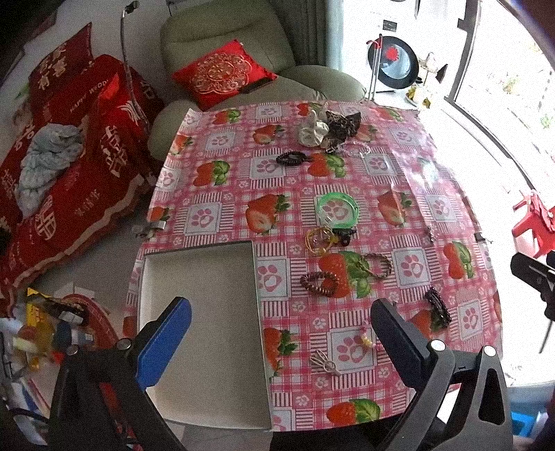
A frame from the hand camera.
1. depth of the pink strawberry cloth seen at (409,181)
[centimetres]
roughly 40.9 centimeters
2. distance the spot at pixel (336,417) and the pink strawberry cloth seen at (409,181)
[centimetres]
roughly 48.4 centimeters
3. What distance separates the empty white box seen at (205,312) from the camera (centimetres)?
roughly 31.3 centimeters
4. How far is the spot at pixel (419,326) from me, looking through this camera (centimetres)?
roughly 27.5 centimeters
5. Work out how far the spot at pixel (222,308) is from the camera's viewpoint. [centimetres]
roughly 31.6 centimeters
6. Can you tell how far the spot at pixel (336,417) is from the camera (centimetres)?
roughly 22.8 centimeters
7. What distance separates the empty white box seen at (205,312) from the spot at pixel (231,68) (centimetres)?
roughly 108.1 centimeters
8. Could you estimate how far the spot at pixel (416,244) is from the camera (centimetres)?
roughly 34.2 centimeters
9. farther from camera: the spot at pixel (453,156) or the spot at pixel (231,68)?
the spot at pixel (453,156)
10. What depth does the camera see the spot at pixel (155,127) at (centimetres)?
roughly 71.2 centimeters
